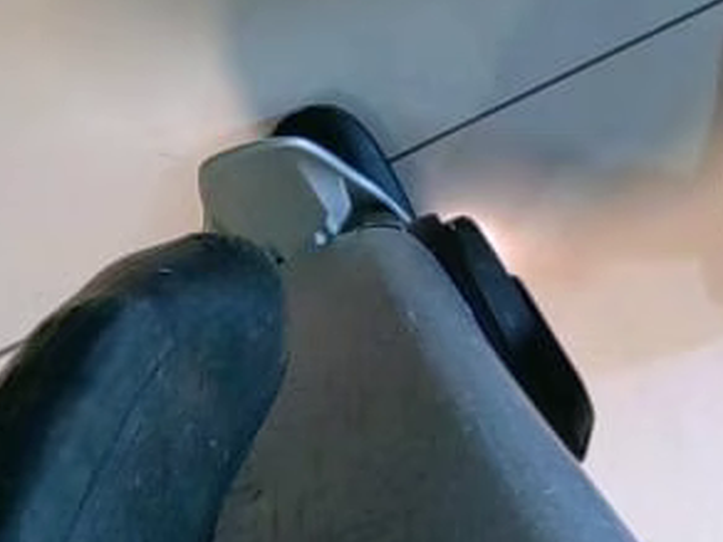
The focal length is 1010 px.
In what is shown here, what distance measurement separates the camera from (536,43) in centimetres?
58.3

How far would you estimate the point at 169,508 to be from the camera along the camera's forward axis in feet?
0.257

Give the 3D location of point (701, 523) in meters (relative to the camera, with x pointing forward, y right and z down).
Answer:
(0.653, 0.230, 0.171)

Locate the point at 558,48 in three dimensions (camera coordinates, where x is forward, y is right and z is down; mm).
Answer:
(584, 119, -133)

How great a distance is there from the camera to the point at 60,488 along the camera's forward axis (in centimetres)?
6.6

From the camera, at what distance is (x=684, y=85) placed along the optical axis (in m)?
0.597

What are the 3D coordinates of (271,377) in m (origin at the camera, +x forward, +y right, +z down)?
(0.103, -0.009, 0.011)

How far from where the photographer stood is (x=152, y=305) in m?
0.081

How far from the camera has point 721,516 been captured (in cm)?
65.2

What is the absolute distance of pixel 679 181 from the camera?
0.610 m

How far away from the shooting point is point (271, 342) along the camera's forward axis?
0.334 ft

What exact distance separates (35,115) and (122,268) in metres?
0.525

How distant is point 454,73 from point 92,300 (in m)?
0.523

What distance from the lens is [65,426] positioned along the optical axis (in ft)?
0.225
